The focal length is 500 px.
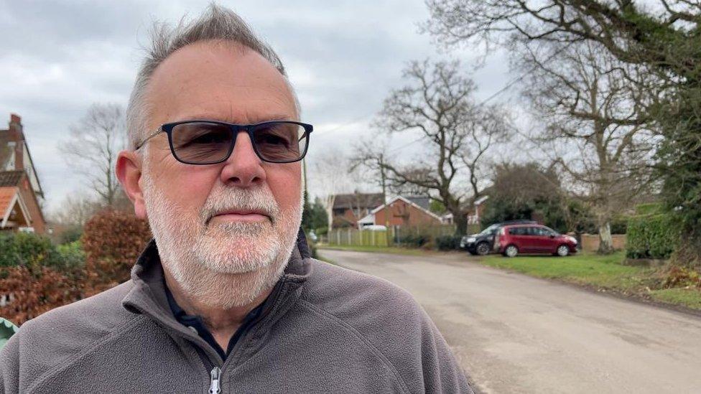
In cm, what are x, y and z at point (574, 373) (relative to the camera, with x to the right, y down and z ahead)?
(256, 201, 568)

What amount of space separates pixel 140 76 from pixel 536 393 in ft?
16.2

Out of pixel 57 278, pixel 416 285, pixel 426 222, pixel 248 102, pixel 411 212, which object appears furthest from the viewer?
pixel 411 212

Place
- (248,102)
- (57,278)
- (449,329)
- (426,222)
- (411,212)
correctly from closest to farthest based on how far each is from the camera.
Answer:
(248,102) < (57,278) < (449,329) < (426,222) < (411,212)

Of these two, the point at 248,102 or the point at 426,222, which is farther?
the point at 426,222

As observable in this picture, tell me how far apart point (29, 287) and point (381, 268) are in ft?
50.4

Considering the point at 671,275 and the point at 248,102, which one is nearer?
the point at 248,102

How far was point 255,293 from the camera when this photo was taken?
1535 millimetres

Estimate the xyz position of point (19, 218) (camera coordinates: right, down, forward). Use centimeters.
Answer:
(-1294, 84, 1950)

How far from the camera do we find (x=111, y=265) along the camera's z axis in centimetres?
783

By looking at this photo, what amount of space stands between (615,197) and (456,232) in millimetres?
18015

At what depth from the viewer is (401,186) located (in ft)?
106

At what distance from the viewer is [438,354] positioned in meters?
1.64

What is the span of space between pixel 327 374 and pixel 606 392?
468 cm

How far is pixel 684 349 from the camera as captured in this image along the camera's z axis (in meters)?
6.57

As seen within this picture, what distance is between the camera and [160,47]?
1691 millimetres

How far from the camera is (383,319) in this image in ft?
5.26

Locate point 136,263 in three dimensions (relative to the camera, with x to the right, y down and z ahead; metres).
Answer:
(-0.75, 0.23, 1.75)

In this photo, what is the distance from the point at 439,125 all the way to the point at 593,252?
36.6 feet

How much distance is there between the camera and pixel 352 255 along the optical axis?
101 ft

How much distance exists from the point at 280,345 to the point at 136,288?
1.66 ft

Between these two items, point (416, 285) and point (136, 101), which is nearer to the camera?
point (136, 101)

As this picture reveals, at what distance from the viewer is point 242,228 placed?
147cm
